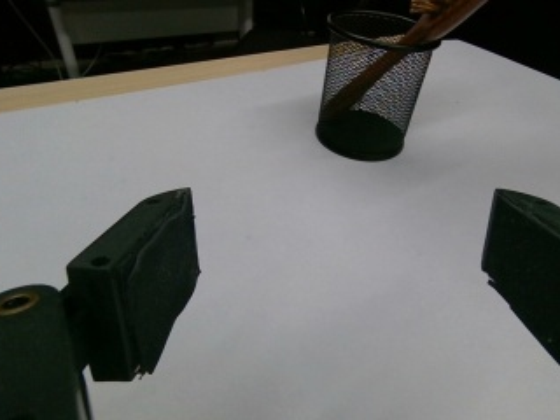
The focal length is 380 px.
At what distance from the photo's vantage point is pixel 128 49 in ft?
6.494

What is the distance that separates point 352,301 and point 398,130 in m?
0.166

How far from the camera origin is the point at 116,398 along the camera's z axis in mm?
171

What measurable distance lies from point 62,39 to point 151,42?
0.691 metres

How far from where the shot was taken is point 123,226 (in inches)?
3.33

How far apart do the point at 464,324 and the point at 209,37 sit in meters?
2.264

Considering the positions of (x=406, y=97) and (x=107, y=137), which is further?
(x=107, y=137)

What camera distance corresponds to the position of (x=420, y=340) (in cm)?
19.7

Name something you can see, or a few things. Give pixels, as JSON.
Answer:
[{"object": "black mesh cup", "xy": [375, 84]}]

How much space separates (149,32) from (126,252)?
1.783 m

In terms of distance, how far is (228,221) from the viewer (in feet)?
0.848

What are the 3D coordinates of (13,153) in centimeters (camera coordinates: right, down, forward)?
(-19.6, -4.2, 29.9)

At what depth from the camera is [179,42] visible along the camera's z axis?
2.062 metres

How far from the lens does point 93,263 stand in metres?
0.072

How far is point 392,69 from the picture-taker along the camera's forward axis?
0.271 m

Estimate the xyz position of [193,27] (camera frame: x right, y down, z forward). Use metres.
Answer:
(-0.372, -0.796, 1.689)

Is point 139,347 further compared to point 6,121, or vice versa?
point 6,121

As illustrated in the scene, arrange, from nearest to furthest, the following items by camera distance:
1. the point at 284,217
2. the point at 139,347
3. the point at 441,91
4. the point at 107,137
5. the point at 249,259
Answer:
the point at 139,347 → the point at 249,259 → the point at 284,217 → the point at 107,137 → the point at 441,91
